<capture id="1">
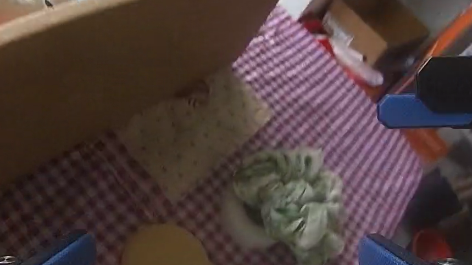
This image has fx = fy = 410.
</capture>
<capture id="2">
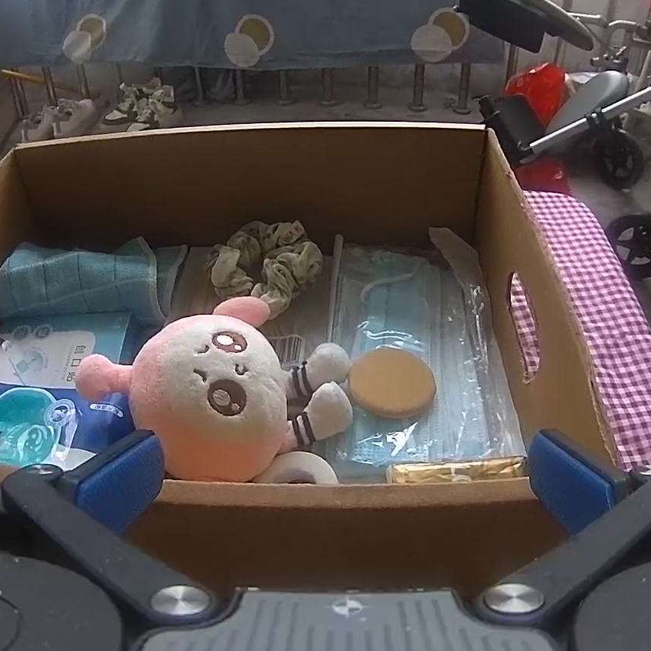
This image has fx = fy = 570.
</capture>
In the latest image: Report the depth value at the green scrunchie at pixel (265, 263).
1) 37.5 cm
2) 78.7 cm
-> 1)
